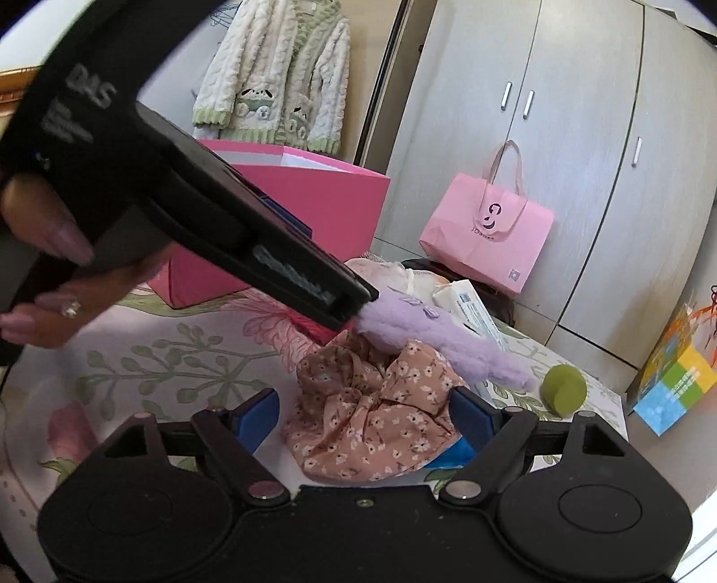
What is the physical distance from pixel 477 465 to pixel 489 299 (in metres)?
0.830

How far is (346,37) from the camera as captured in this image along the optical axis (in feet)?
3.000

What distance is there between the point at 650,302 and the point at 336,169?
37.89 inches

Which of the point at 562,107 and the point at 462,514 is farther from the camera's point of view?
the point at 562,107

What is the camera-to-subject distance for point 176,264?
20.5cm

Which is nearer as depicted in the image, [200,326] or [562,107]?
[200,326]

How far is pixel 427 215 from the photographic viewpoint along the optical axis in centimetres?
102.1

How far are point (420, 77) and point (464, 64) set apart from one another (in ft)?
0.514

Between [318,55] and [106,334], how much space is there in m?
1.205

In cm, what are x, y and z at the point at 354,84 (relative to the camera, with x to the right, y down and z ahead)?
(-3.6, -92.2, 108.5)

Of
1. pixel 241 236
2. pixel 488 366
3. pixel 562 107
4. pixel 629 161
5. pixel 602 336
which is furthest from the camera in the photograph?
pixel 602 336

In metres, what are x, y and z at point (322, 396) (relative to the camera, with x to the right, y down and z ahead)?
(-0.021, 0.040, 0.168)

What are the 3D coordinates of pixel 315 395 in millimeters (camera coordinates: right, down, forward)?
(-25, 40, 170)

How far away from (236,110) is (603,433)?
113.6 centimetres

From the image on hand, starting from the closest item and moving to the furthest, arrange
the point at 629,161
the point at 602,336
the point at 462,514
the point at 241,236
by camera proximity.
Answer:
the point at 462,514, the point at 241,236, the point at 629,161, the point at 602,336

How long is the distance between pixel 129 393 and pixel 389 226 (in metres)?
1.039

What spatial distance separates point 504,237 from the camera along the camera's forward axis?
810 mm

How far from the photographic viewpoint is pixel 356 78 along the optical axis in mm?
1069

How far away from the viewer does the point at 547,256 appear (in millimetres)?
870

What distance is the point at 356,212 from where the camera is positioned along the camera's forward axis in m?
0.367

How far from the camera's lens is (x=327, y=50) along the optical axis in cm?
91.1

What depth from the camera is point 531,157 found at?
802 mm

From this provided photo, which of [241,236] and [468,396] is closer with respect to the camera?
[241,236]
